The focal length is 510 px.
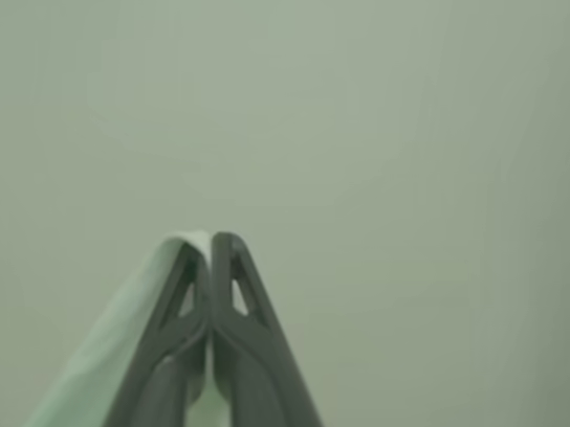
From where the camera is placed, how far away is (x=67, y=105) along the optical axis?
1.459ft

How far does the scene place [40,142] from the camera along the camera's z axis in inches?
17.35

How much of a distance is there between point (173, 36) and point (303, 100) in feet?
0.448

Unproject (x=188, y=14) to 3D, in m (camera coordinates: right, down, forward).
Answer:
(-0.090, -0.187, 0.470)

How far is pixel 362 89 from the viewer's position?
506mm

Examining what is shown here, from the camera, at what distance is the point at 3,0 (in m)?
0.433

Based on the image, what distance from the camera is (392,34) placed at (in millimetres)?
508

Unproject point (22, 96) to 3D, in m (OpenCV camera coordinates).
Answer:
(-0.239, -0.109, 0.435)

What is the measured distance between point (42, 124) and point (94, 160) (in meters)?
0.058

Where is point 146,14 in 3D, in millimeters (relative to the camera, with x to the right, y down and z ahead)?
(-128, -186, 462)

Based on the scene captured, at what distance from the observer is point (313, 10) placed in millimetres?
495

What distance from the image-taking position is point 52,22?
1.451 ft

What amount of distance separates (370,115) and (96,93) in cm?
26.0

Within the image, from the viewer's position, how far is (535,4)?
0.532m

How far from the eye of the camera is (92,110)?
1.477 feet

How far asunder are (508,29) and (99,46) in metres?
0.392
